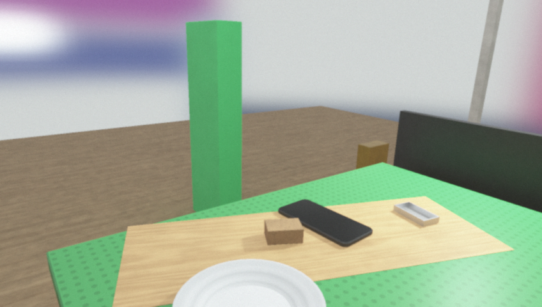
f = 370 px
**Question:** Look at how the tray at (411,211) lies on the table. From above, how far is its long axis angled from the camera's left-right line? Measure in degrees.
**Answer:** 64°.

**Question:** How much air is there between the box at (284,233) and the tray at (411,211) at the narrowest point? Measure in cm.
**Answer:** 19.7 centimetres.

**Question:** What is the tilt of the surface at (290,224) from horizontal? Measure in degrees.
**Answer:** 0°.

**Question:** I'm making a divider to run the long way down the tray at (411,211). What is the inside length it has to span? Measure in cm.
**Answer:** 6.3 centimetres.

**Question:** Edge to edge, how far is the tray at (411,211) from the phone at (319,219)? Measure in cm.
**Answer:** 9.1 centimetres.

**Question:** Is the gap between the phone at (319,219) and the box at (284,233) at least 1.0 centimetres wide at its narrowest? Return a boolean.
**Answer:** True

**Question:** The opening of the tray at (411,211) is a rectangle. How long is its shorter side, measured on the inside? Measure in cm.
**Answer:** 3.2 centimetres.

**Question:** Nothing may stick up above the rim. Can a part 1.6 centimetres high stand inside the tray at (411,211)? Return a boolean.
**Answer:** False

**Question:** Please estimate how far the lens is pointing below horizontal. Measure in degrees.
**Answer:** 17°.

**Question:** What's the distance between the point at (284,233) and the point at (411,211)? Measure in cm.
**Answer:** 26.0 centimetres.

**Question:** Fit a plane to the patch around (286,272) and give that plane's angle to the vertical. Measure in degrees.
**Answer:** 70°.

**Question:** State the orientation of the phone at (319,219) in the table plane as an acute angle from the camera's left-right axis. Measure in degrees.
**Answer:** 49°.

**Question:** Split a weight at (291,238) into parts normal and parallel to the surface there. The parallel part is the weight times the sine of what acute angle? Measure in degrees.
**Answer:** 90°.

